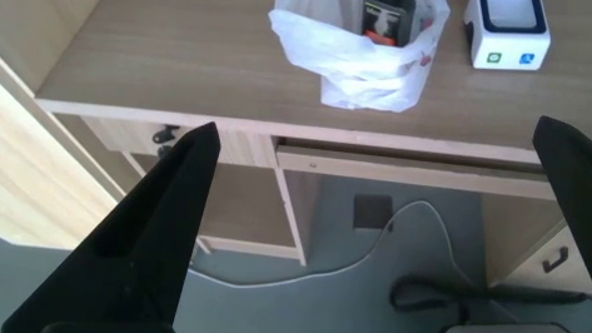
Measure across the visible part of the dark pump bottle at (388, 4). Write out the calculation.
Real size ≈ 6.3 cm
Opposite edges: (365, 1), (414, 9)
Size in the image = √((414 − 365)² + (9 − 1)²) = 50 px
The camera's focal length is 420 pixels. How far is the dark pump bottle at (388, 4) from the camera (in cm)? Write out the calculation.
Depth = focal length × real size ÷ size in the image = 420 × 6.3 ÷ 50 = 52.9 cm
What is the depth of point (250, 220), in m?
1.11
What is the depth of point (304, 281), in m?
1.15
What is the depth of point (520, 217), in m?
0.93
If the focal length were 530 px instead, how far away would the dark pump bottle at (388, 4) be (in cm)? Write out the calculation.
Depth = focal length × real size ÷ size in the image = 530 × 6.3 ÷ 50 = 66.8 cm
